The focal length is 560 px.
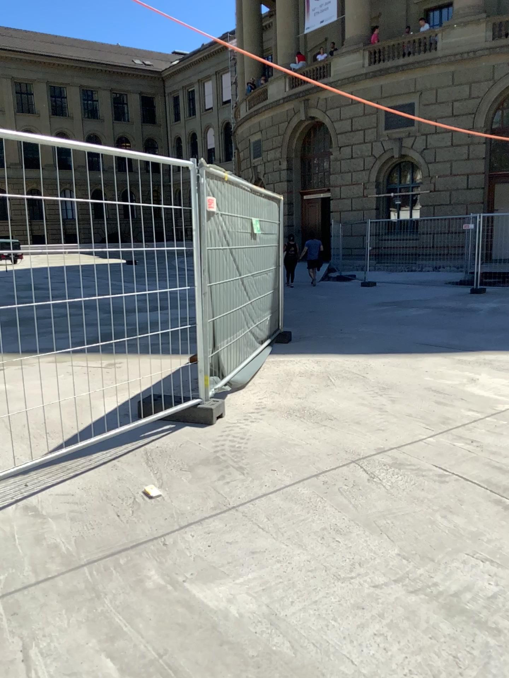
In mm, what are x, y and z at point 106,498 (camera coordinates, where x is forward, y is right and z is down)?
(3154, -837, 902)

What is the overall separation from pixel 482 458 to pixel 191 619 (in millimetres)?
2292

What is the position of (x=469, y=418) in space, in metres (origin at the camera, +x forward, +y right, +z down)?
(4.40, 1.67, 0.64)

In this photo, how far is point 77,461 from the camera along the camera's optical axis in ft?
12.1

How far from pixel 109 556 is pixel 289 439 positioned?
67.0 inches

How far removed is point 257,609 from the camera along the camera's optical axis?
87.0 inches

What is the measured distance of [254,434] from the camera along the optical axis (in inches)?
162

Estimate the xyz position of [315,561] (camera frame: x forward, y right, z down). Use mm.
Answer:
(2520, 268, 1005)

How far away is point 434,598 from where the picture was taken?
225cm

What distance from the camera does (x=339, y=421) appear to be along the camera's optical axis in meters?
4.38

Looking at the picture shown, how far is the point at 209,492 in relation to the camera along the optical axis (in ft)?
10.5

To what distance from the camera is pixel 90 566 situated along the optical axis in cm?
251

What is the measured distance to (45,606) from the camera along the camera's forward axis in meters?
2.25

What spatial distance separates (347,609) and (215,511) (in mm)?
992

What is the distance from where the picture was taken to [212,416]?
4492mm

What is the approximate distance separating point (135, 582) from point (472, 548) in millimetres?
1518

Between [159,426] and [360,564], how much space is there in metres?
2.15
